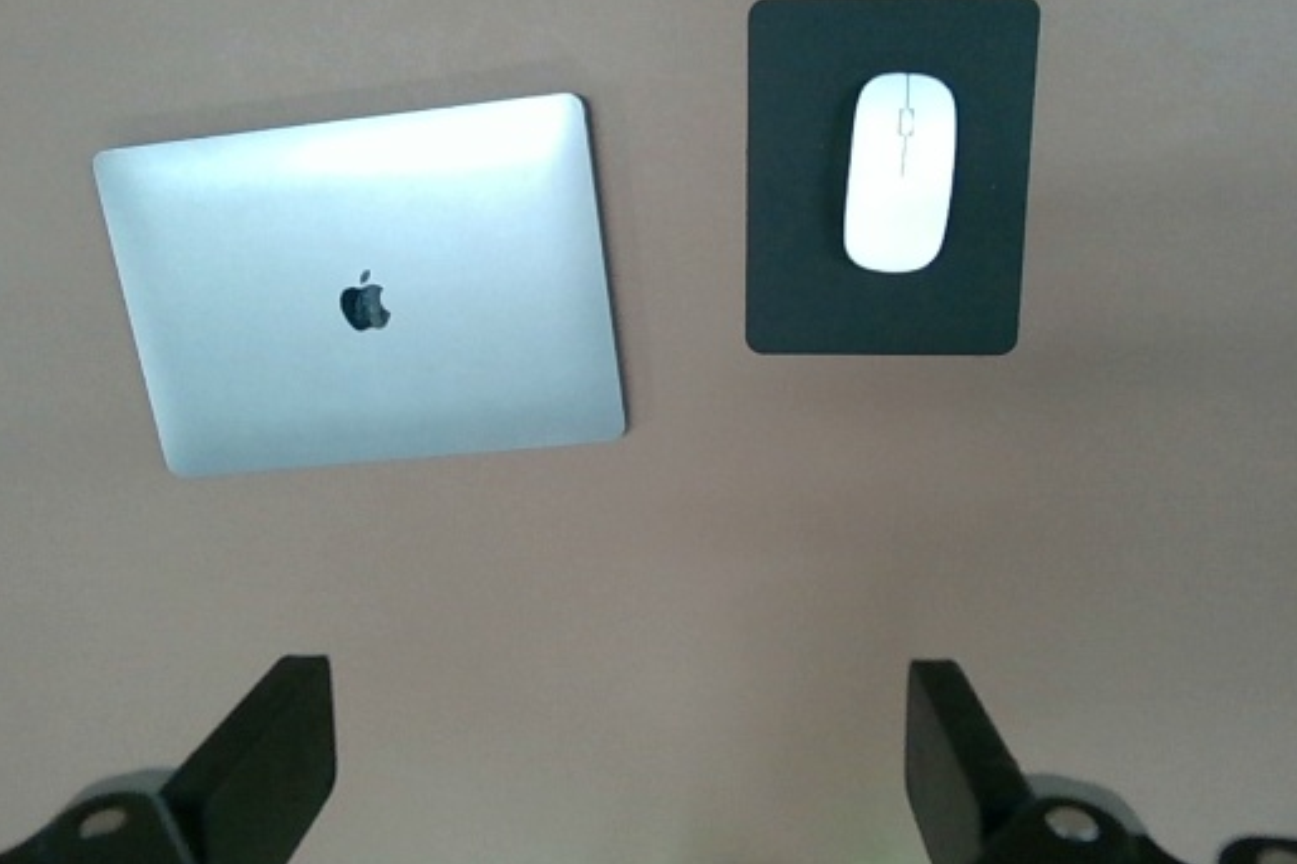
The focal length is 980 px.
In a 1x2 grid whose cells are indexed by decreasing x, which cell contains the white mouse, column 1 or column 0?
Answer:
column 0
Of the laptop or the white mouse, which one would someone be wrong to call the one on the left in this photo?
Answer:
the white mouse
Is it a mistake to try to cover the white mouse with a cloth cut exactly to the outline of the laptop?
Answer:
no
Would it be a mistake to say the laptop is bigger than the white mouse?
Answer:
no
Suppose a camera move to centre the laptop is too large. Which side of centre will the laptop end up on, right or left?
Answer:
right
